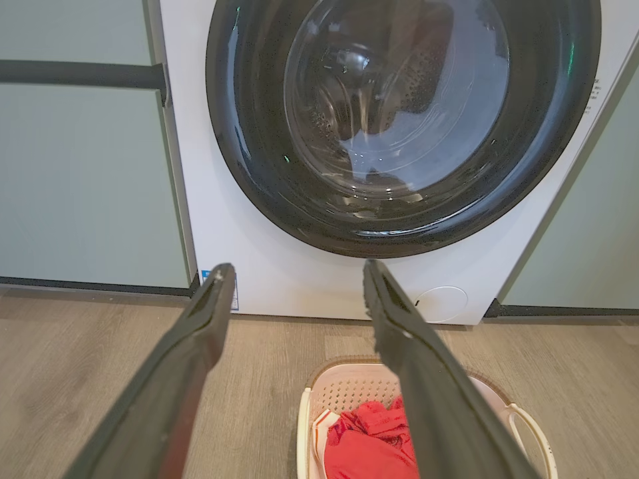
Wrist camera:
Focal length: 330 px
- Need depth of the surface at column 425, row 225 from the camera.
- 0.523 m, roughly.
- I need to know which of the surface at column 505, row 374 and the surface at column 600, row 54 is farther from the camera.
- My answer is the surface at column 505, row 374.
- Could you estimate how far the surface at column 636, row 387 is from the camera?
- 0.684 m, roughly.
